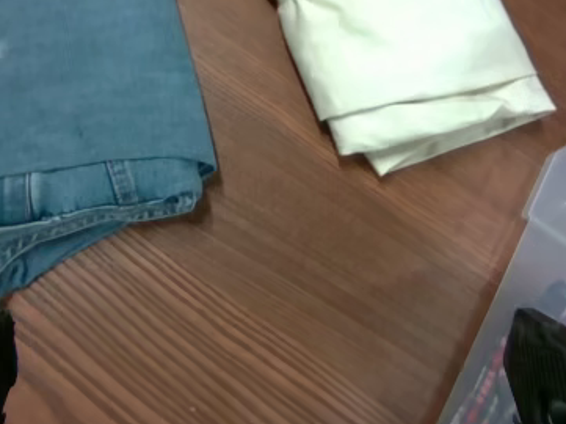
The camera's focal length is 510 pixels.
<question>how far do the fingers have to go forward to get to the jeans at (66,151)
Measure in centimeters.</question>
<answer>20.4</answer>
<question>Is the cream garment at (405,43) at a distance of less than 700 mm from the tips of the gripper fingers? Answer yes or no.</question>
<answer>Yes.</answer>
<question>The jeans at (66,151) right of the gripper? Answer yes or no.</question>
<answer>No.</answer>
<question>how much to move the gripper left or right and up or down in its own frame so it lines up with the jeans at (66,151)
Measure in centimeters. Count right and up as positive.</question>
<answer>-11.8, -6.1</answer>
